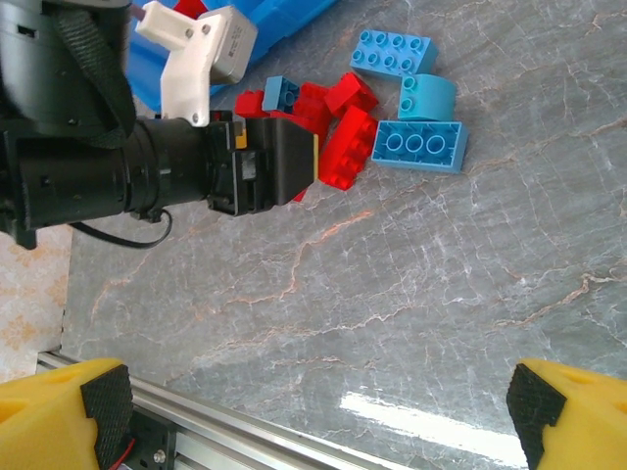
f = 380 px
**Question:** Which of the eight-stud brick seen at column 397, row 51 or the upturned brick seen at column 420, row 146 leaves more empty space between itself and the top of the image?
**Answer:** the upturned brick

**Question:** As the wrist camera sees it, which direction, right or left, brings the gripper toward contact with the upturned brick seen at column 420, row 146?
**Answer:** right

